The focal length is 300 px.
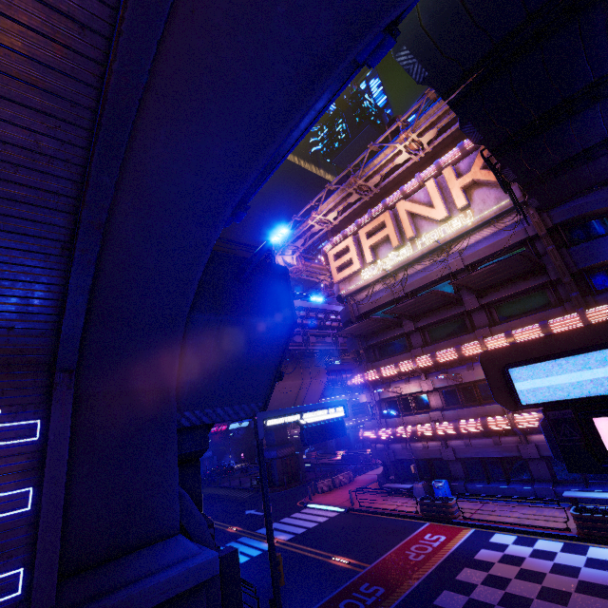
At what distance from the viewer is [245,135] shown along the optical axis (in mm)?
5789

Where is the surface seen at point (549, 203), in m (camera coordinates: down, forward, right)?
(-5.76, 17.48, 14.12)

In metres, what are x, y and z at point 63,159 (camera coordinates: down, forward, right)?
(-2.33, 4.89, -3.87)

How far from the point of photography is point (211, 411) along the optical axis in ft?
40.9

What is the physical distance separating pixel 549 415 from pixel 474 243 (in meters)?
20.3

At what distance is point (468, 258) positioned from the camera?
21.5 m

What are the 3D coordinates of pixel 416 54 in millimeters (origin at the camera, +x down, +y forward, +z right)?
(-6992, 8523, 3156)

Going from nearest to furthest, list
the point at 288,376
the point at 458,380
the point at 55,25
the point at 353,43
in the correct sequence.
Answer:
the point at 55,25 < the point at 353,43 < the point at 458,380 < the point at 288,376

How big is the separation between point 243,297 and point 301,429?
6.34 meters

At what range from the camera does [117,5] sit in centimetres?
338

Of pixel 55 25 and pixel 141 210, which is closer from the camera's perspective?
pixel 55 25

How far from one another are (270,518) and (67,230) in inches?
431

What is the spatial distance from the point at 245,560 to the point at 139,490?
1358 centimetres

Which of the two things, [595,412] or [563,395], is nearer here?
[595,412]

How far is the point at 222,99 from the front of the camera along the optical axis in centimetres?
509

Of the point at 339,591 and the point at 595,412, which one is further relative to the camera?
the point at 339,591

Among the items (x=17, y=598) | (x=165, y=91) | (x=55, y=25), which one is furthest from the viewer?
(x=17, y=598)

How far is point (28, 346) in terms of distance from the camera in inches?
278

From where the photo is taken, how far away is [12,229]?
219 inches

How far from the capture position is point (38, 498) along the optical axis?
6.67 metres

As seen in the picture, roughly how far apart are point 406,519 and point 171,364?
59.8 ft

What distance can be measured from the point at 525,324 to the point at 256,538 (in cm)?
2221

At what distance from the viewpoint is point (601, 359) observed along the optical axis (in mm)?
3682
